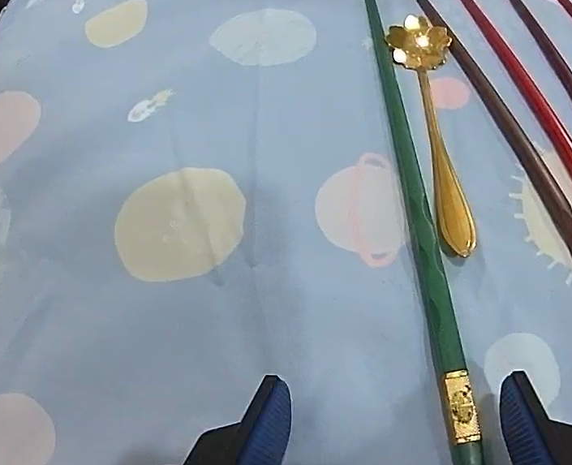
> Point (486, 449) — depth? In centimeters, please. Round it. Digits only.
12
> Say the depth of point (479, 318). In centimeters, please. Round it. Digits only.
14
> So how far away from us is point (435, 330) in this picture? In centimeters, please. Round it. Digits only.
14
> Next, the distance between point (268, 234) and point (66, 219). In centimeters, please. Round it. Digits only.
8
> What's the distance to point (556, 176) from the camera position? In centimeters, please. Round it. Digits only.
16
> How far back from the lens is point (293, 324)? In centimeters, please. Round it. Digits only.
14
